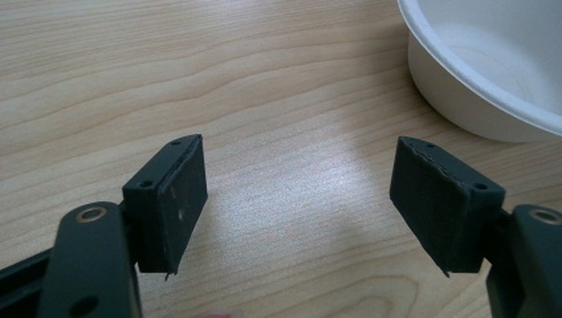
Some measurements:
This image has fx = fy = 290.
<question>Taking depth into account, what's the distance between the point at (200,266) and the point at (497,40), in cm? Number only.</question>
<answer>22.1</answer>
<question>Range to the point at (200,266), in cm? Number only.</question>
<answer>10.9</answer>
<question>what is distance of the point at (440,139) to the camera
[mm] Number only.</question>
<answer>147</answer>
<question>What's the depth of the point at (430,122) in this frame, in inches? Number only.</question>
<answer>5.9</answer>
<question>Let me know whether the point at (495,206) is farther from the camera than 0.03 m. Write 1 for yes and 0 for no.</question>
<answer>1</answer>
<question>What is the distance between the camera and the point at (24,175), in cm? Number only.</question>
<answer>11.7</answer>
